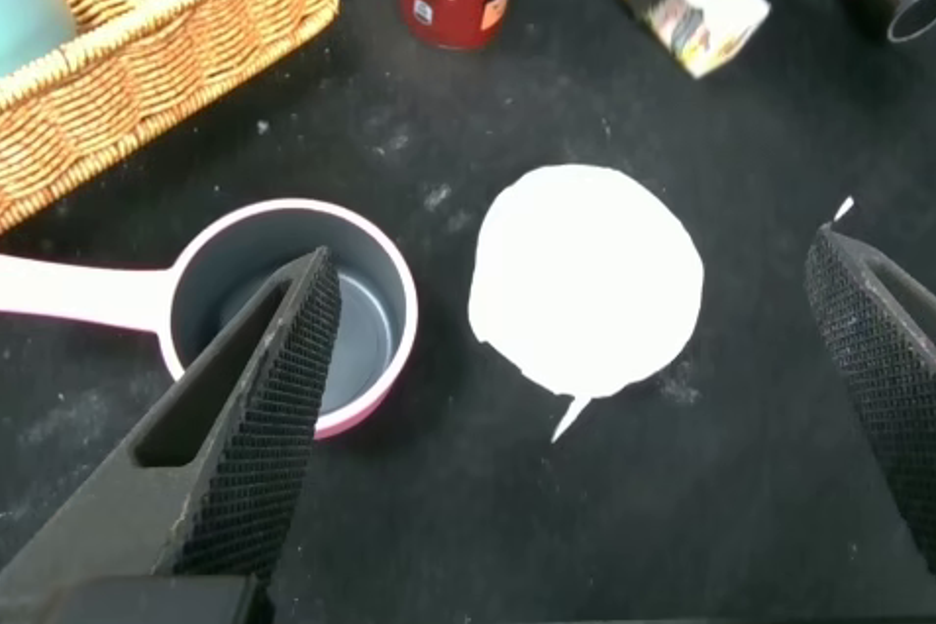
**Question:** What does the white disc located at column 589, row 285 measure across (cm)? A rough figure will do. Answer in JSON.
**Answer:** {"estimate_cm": 10}

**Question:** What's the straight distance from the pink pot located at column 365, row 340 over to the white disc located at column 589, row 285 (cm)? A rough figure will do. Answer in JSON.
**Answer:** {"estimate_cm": 10}

